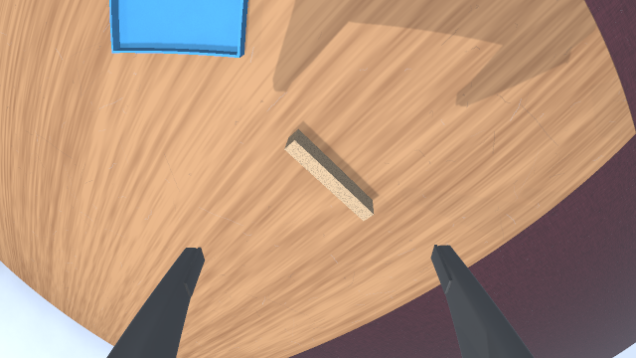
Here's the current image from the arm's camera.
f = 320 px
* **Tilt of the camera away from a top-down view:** 34 degrees
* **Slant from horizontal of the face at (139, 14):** 0 degrees
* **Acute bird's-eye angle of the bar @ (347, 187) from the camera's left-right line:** 46 degrees
